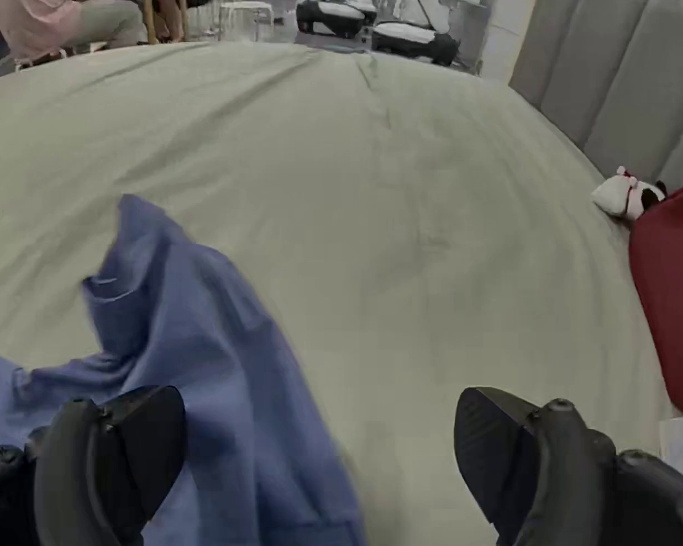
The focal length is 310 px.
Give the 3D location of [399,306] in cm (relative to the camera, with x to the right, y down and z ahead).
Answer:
(3.5, 2.0, 18.6)

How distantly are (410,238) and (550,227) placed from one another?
160 millimetres

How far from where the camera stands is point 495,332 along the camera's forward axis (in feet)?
0.60

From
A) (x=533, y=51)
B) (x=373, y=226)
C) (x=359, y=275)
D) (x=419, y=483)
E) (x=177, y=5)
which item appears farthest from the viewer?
(x=177, y=5)

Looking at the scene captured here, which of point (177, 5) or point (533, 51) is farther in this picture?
point (177, 5)

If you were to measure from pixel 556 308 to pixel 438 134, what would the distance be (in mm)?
244

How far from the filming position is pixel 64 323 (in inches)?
5.37

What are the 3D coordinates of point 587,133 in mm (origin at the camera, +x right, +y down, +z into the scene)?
(431, -226, 399)

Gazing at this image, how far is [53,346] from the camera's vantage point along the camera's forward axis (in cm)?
12.6

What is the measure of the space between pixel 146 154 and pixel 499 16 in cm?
284.1

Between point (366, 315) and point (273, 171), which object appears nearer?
point (366, 315)

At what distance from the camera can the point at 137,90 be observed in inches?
13.09

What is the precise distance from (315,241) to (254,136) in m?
0.15

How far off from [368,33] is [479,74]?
4.111 feet

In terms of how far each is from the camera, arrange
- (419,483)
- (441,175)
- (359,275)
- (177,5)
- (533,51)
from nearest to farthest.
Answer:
(419,483) → (359,275) → (441,175) → (533,51) → (177,5)

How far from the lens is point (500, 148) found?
0.35 meters

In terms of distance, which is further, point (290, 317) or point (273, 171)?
point (273, 171)

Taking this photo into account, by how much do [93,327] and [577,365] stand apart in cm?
30.7

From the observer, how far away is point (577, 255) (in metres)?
0.24

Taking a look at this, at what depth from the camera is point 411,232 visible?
227 mm

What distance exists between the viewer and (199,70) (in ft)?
1.29

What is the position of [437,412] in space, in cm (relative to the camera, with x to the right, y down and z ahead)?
(5.0, 7.3, 14.9)

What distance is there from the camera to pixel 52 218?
0.580 ft
